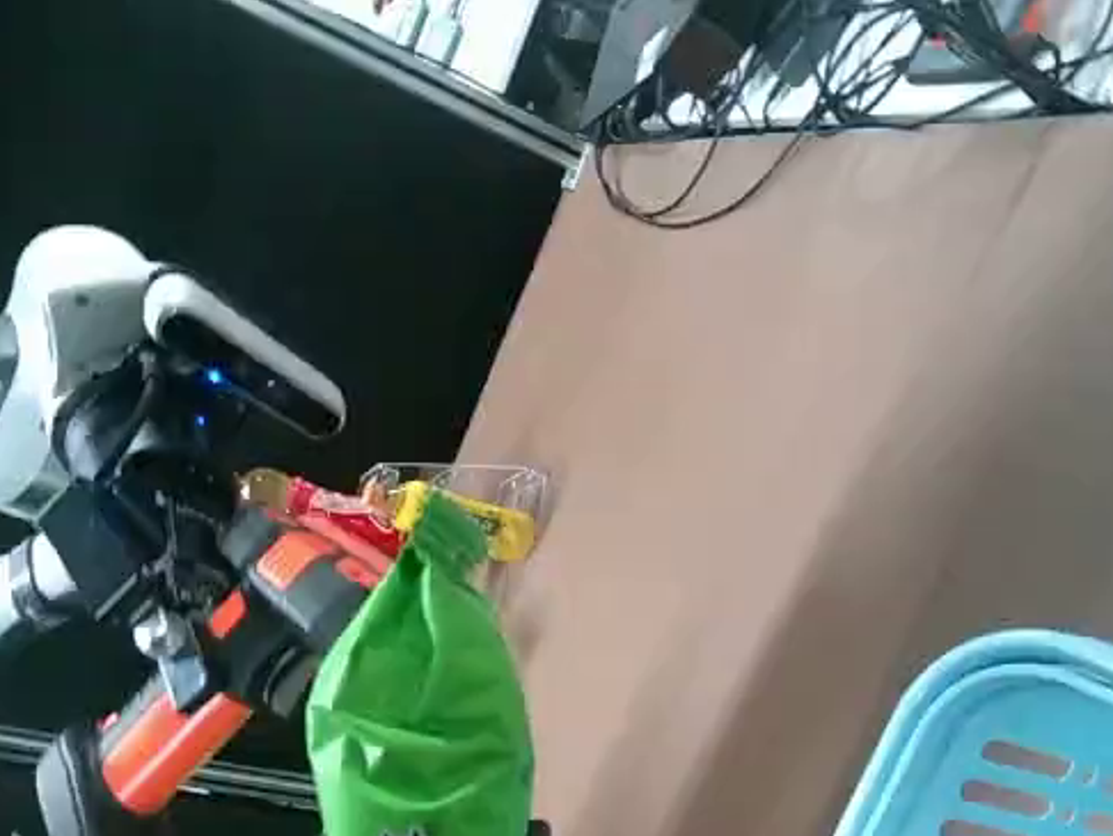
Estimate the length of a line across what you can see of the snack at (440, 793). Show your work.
Physical size ≈ 2.9 cm
Endpoints: (319, 793), (530, 793)
Apparent size = 530 - 319 = 211 px
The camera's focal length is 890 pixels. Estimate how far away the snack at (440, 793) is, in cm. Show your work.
Distance from the camera = focal length * physical size / apparent size = 890 * 2.9 / 211 = 12.2 cm
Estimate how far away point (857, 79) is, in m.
0.767
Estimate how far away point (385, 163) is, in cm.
125.0
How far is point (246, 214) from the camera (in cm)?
122.5
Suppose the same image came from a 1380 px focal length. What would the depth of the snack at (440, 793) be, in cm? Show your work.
Distance from the camera = focal length * physical size / apparent size = 1380 * 2.9 / 211 = 19.0 cm
